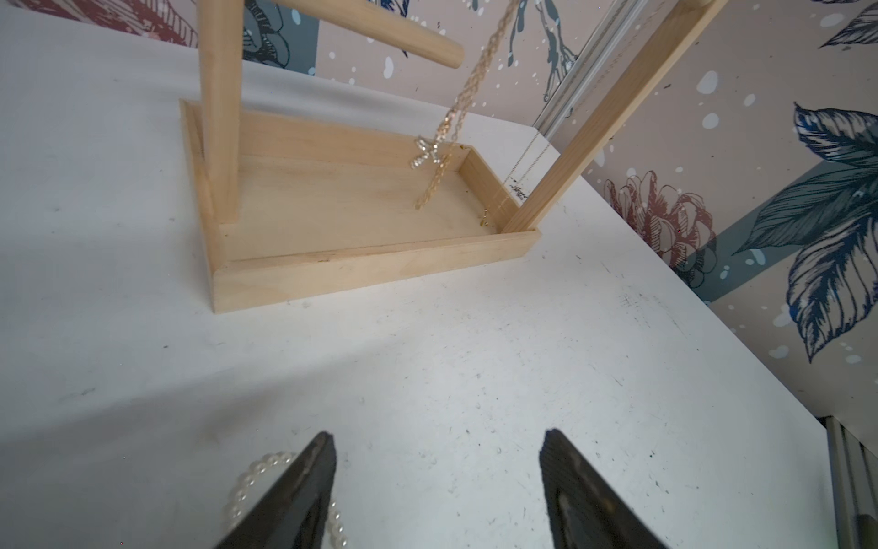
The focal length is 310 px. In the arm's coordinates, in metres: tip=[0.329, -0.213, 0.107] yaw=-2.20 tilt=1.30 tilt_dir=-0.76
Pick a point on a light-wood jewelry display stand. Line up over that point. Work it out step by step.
Light-wood jewelry display stand: pixel (371, 271)
Where the gripper would land: (355, 507)
Gap right in the image ~ -0.019 m, after correcting for the viewing angle (in raw pixels, the point is right of the landing spot)
Gap up in the image ~ 0.130 m
Image right, in the arm's axes = (cos(yaw), sin(yaw)) = (cos(-2.20), sin(-2.20)) = (-0.589, -0.808)
Image up, in the arm's axes = (-sin(yaw), cos(yaw)) = (0.808, -0.589)
Move = gap right * image right + gap up * image up = -0.019 * (-0.589, -0.808) + 0.130 * (0.808, -0.589) = (0.116, -0.061) m
Goal = tip + move = (0.329, -0.213) + (0.116, -0.061) = (0.445, -0.274) m
Length of the move = sqrt(0.116**2 + (-0.061)**2) = 0.131 m
Lined up before moving (within 0.02 m)? 0.131 >= 0.02, so no
